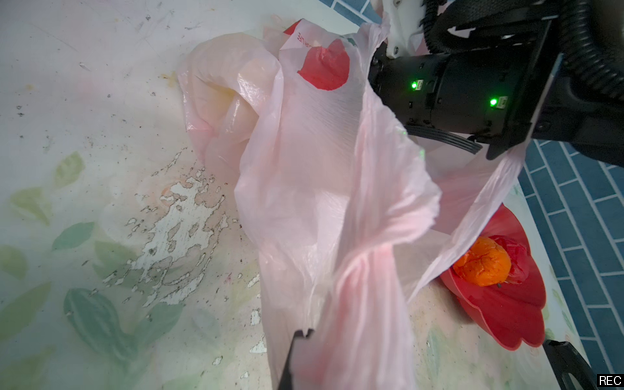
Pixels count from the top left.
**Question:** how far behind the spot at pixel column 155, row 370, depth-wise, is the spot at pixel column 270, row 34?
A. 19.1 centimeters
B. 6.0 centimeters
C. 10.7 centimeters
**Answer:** A

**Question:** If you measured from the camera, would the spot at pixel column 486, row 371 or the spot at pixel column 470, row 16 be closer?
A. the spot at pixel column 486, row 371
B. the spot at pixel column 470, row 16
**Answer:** B

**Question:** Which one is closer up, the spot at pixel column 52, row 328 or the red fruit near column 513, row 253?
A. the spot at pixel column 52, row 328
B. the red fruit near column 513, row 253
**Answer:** A

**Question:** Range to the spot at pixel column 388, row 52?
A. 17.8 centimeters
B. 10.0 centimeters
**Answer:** A

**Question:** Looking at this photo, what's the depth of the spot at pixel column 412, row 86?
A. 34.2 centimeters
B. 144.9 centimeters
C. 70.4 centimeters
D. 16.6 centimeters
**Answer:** D

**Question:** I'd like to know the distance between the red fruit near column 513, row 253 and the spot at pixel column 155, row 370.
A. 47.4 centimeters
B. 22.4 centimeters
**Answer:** A

